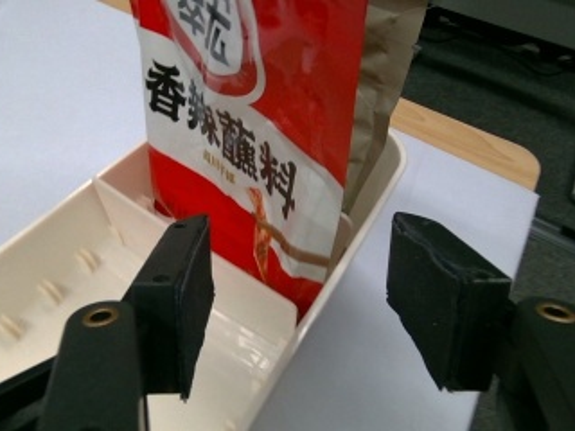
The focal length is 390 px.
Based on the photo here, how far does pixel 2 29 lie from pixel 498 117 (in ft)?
5.064

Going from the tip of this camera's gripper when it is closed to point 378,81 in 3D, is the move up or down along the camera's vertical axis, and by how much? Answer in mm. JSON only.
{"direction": "up", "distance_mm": 54}

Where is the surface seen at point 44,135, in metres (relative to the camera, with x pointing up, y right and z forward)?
(0.063, -0.192, 0.297)

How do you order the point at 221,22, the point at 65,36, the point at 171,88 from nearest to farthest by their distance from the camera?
1. the point at 221,22
2. the point at 171,88
3. the point at 65,36

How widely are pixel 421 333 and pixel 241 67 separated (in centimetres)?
9.4

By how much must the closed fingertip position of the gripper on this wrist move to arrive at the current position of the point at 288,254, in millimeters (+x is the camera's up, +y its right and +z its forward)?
(-9, -3, 44)

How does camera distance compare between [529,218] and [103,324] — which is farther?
[529,218]

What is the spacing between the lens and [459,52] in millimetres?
1725

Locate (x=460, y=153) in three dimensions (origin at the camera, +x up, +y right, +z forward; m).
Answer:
(0.055, 0.154, 0.356)

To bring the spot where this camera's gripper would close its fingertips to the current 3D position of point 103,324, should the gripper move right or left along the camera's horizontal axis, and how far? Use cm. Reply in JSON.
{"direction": "left", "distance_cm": 3.3}

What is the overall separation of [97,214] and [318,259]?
0.141 m

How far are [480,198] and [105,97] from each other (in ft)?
1.049

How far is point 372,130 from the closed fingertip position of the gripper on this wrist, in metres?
0.063

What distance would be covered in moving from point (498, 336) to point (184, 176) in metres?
0.168

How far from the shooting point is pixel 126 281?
226 millimetres

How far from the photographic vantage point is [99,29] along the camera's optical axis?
39.7 cm

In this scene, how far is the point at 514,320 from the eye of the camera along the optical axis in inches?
2.73

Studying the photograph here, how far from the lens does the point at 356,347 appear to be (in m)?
0.226

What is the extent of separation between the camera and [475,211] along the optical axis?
0.968 ft

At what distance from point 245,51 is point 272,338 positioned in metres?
0.145

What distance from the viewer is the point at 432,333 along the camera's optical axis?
8.2 cm

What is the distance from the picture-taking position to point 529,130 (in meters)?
1.449

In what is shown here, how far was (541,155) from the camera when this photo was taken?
1.375 m

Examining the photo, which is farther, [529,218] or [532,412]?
[529,218]

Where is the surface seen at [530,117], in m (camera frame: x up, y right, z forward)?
(0.366, 0.906, 1.497)

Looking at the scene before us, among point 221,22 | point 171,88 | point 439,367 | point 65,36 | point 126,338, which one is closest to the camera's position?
point 126,338

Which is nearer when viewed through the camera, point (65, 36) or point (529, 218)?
point (529, 218)
